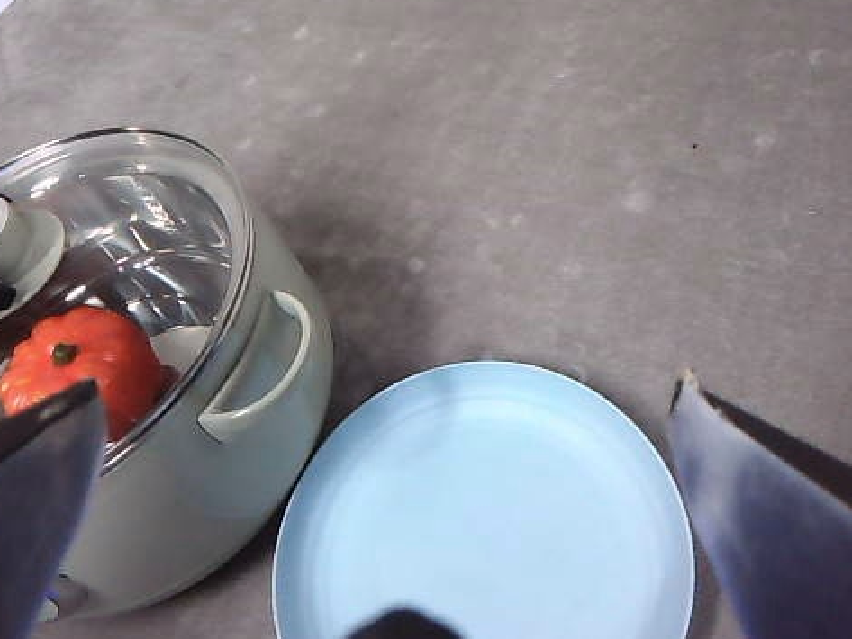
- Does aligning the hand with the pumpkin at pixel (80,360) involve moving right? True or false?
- false
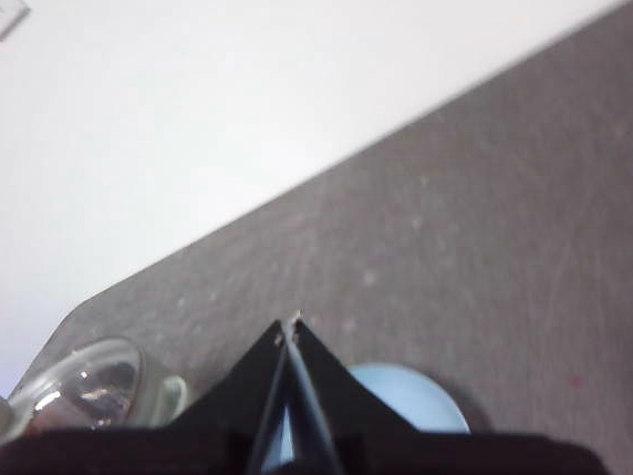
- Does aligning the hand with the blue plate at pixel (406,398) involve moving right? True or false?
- true
